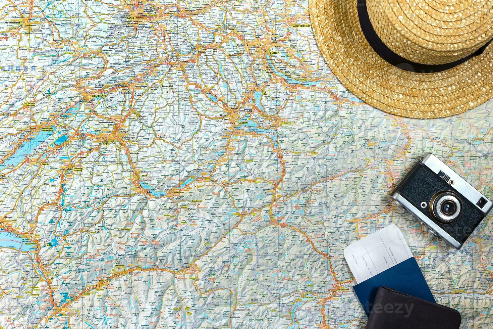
* **depth reading for the blue passport cover located at x=395, y=281 (cm):** 45.6
* **range to the camera lens located at x=445, y=206 (cm):** 43.5
* **the spot at pixel x=422, y=78 camera range (cm):** 42.9
* **the blue passport cover located at x=395, y=281 to the camera lens located at x=445, y=206 straight line (cm):** 11.8
* **the spot at pixel x=213, y=21 depth estimate (cm):** 46.4
* **the spot at pixel x=26, y=83 camera range (cm):** 46.3
* **Euclidean the spot at pixel x=213, y=21–the spot at pixel x=26, y=83 (cm):** 26.7
